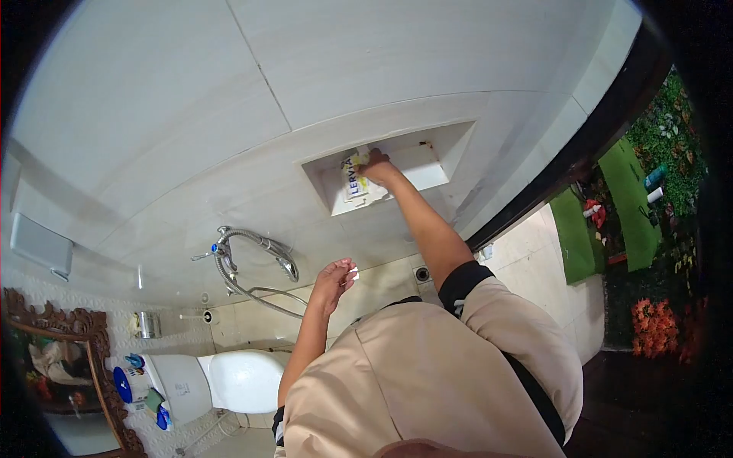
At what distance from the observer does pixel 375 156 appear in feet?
1.669

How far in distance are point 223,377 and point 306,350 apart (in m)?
0.973

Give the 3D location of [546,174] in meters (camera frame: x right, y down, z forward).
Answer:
(0.502, -0.158, 0.454)

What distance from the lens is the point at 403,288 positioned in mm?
1422

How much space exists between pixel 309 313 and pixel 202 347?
1.556 meters

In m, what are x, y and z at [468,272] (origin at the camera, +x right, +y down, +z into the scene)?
(0.190, 0.065, 0.361)

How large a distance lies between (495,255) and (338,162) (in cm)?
124.2

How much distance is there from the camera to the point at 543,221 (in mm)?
1324

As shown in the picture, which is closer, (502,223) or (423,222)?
(423,222)

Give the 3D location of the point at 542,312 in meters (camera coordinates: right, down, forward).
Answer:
(0.200, 0.083, 0.182)

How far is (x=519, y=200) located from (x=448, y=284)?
49.5cm

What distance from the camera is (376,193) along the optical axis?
50.5 cm

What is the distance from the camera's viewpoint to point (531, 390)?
114 mm

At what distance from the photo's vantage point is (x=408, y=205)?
41.0 centimetres

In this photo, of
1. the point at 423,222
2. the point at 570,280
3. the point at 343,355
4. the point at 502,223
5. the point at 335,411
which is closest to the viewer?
the point at 335,411

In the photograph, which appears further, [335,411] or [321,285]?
[321,285]

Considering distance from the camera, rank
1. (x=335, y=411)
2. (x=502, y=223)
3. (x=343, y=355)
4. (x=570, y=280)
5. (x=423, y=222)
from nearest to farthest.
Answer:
(x=335, y=411), (x=343, y=355), (x=423, y=222), (x=502, y=223), (x=570, y=280)

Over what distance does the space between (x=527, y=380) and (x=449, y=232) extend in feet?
0.943

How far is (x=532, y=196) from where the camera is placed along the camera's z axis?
0.562m

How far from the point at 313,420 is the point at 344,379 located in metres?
0.067

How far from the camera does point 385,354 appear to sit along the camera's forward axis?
0.826 feet

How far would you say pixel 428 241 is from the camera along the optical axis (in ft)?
1.302
